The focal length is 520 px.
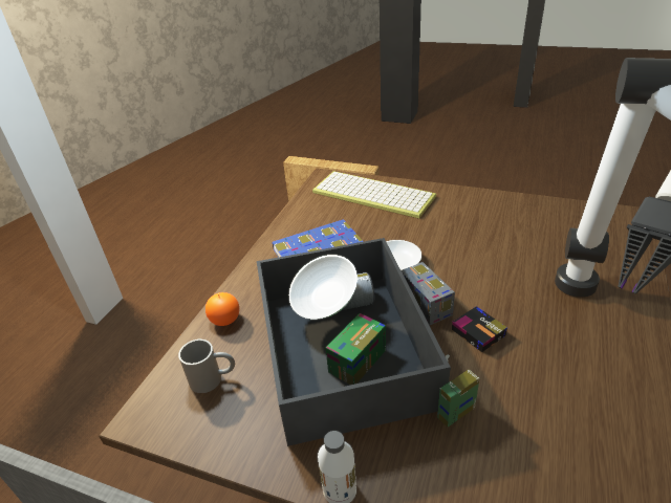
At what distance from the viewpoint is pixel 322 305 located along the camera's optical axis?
112.2cm

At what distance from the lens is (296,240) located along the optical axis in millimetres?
1393

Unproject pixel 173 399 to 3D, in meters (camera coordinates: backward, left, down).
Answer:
(-1.030, 0.321, 0.294)

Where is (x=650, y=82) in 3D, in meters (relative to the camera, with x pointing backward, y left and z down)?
(-0.787, -0.477, -0.257)

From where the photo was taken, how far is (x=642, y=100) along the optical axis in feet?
2.65

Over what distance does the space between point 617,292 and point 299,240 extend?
2.551 feet

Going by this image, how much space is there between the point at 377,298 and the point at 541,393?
0.41 meters

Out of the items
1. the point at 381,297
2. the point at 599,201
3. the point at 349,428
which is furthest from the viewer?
the point at 381,297

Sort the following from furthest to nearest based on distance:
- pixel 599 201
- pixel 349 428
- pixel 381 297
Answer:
pixel 381 297
pixel 599 201
pixel 349 428

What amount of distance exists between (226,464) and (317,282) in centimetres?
42.2

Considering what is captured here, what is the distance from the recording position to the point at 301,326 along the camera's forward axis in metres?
1.16

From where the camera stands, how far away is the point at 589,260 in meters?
1.13

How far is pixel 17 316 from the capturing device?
2252mm

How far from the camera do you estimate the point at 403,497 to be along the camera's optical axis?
843 millimetres

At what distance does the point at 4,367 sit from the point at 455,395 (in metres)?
1.88

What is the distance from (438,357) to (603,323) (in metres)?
0.43

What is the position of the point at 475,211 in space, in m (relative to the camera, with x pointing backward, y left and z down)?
(-1.490, -0.401, -0.116)

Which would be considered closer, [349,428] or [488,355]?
[349,428]

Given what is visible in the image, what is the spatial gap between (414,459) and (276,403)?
281 millimetres

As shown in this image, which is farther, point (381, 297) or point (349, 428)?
point (381, 297)

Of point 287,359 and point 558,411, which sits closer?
point 558,411

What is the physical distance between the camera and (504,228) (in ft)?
4.63

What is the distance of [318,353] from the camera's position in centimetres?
109.6
